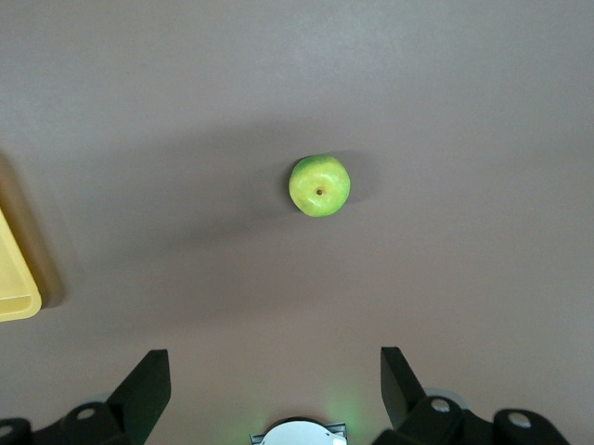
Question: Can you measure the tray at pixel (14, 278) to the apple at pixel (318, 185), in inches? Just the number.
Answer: 20

